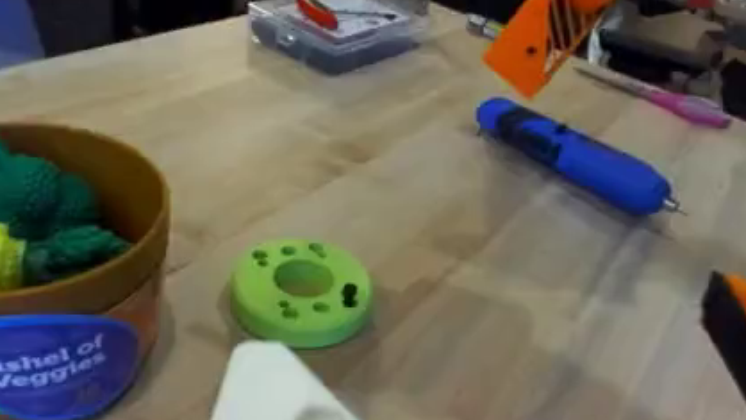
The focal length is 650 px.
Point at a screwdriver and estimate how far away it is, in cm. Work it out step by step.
Pixel: (596, 167)
Endpoints: (479, 109), (680, 209)
Apparent size = √((680 − 479)² + (209 − 109)²) = 225 px
Actual size ≈ 21.7 cm
Distance = focal length × actual size / apparent size = 650 × 21.7 / 225 = 62.7 cm
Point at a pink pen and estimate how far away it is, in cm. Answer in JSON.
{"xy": [696, 109], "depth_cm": 83.3}
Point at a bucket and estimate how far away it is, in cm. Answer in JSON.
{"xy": [29, 354], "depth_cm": 26.4}
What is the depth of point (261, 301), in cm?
38.5
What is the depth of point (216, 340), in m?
0.379
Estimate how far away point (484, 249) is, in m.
0.508
